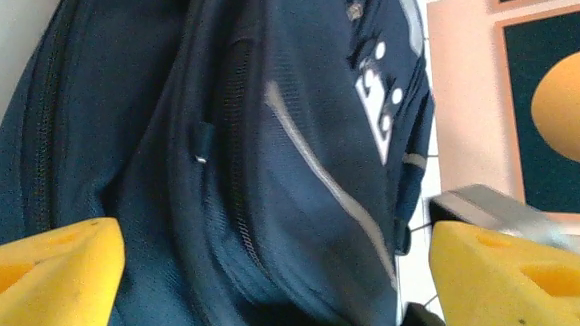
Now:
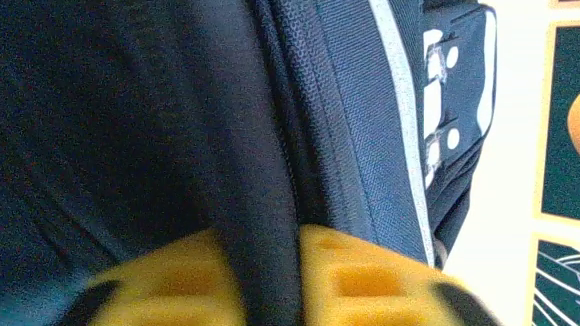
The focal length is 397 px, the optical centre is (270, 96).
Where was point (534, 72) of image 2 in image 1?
[492, 73]
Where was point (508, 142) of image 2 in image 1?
[481, 145]
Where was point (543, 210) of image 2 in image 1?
[527, 209]
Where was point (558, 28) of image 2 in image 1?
[504, 27]
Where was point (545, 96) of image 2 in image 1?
[506, 94]
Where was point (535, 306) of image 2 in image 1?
hidden
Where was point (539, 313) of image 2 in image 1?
hidden
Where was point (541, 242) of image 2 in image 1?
hidden
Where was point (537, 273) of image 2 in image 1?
hidden
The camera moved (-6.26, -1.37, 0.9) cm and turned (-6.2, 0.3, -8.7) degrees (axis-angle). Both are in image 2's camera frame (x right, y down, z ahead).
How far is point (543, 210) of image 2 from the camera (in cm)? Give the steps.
In image 1: (527, 209)
Lens distortion: small
Without the rotation = (527, 209) rotated by (6.2, -0.3, 8.7) degrees = (500, 199)
Shift in x = 500 - 543 = -43 px
Pixels from centre = 500 - 270 = 230 px
Depth = (focal length * move right - pixels from centre * move ahead) / shift = (397 * (-6.26) - 230 * 0.9) / (-43) = (-2485.22 - 207) / (-43) = -2692.22 / (-43) = 62.6 cm
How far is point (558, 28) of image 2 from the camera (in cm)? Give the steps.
In image 1: (504, 27)
Lens distortion: small
Without the rotation = (504, 27) rotated by (6.2, -0.3, 8.7) degrees = (517, 19)
Shift in x = 517 - 558 = -41 px
Pixels from centre = 517 - 270 = 247 px
Depth = (focal length * move right - pixels from centre * move ahead) / shift = (397 * (-6.26) - 247 * 0.9) / (-41) = (-2485.22 - 222.3) / (-41) = -2707.52 / (-41) = 66.0 cm
